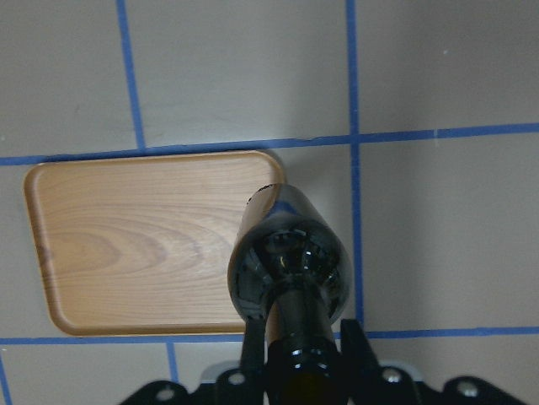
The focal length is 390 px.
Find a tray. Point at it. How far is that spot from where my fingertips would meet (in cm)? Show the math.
Where the fingertips would meet: at (301, 344), depth ≈ 16.0 cm
Tray: at (136, 234), depth ≈ 47.2 cm
Forward = object depth - fingertip depth = 47.2 - 16.0 = 31.2 cm
Right of the fingertips ≈ -17.8 cm
Down from the fingertips ≈ -1.9 cm
Distance = √(forward² + right² + down²) = √(31.2² + (-17.8)² + (-1.9)²) = 36.0 cm
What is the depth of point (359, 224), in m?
0.452
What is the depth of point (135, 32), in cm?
42.3
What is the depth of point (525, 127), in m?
0.416
